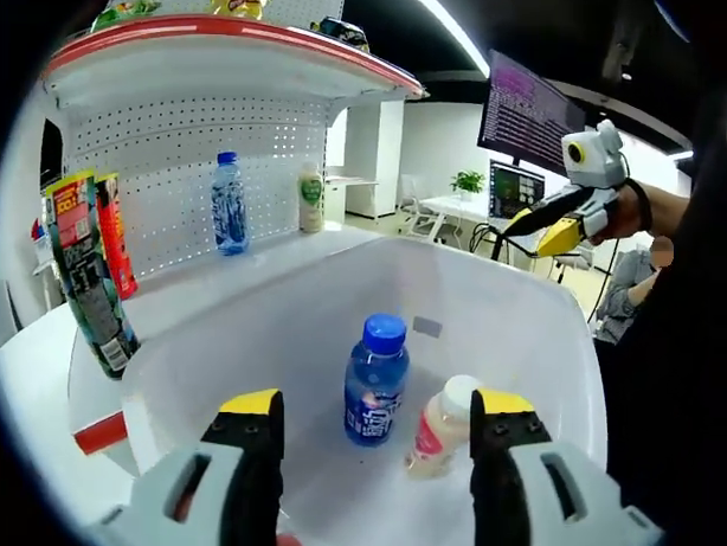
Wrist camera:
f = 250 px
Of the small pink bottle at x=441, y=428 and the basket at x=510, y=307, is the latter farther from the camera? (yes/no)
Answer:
yes
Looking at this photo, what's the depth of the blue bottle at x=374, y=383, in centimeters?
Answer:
22.3 cm or so.
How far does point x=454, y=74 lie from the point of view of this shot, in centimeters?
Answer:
About 292.4 cm from the camera.
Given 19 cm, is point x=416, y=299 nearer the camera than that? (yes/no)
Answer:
no
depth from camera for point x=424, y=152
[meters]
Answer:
The depth is 4.601 m.
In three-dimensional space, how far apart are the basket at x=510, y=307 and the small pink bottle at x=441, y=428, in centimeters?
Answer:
20.7 cm
